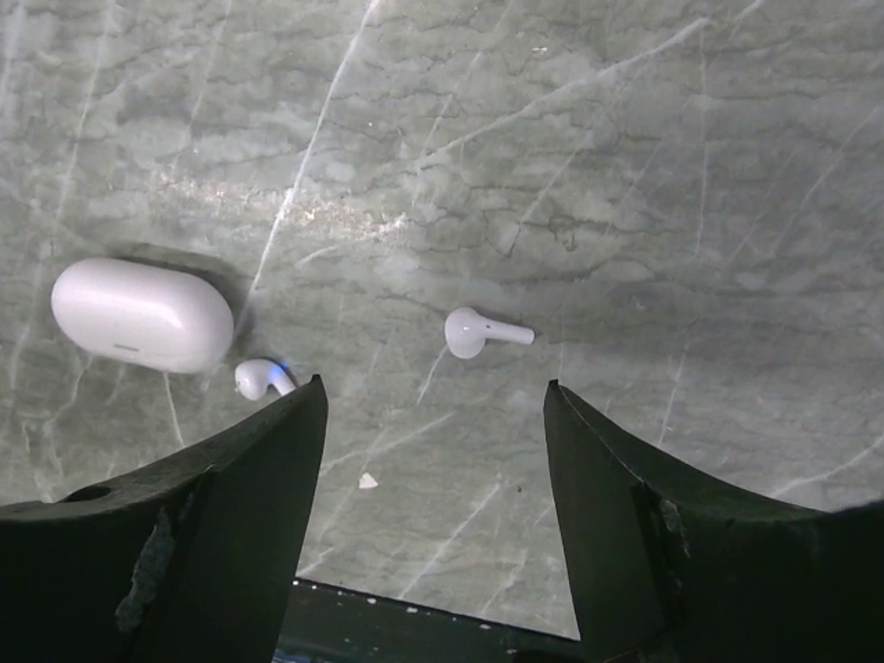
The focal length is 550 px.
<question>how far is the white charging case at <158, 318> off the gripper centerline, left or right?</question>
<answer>I'd say 9.9cm left.</answer>
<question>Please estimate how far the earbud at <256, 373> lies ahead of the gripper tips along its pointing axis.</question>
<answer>4.1cm or so.</answer>
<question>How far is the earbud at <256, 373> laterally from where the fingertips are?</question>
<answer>Approximately 7.2cm left.</answer>
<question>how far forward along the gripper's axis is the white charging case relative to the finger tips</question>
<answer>4.3cm from the fingertips.</answer>
